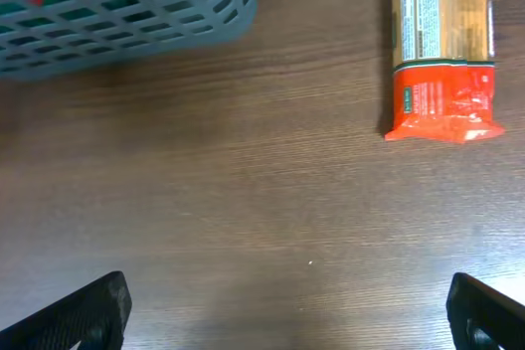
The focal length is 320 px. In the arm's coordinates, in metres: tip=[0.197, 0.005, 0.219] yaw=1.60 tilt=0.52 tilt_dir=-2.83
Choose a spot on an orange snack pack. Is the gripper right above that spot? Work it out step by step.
Orange snack pack: pixel (443, 45)
Going straight down, the gripper lands at: (327, 222)
Error right in the picture ≈ 0.105 m
Error up in the picture ≈ 0.159 m
Picture right, in the arm's axes = (cos(yaw), sin(yaw)) = (cos(1.60), sin(1.60)) = (-0.029, 1.000)
Picture up, in the arm's axes = (-sin(yaw), cos(yaw)) = (-1.000, -0.029)
Move = error right * picture right + error up * picture up = 0.105 * (-0.029, 1.000) + 0.159 * (-1.000, -0.029) = (-0.162, 0.100) m
New position = tip + move = (0.197, 0.005) + (-0.162, 0.100) = (0.035, 0.105) m
Length of the move = sqrt((-0.162)^2 + 0.100^2) = 0.190 m
Lined up (within 0.02 m)? 0.190 >= 0.02, so no
